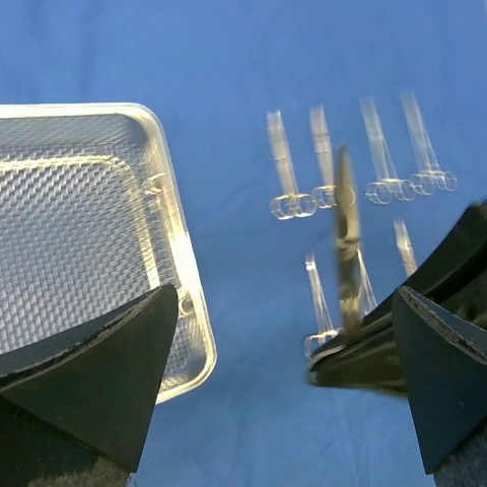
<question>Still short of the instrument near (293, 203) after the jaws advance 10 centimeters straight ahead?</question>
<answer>yes</answer>
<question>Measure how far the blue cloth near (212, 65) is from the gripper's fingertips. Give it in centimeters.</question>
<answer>approx. 39.9 centimeters</answer>
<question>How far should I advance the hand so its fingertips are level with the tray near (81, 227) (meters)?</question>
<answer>approx. 0.163 meters</answer>
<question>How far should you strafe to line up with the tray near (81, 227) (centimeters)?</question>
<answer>19.9 centimeters left</answer>
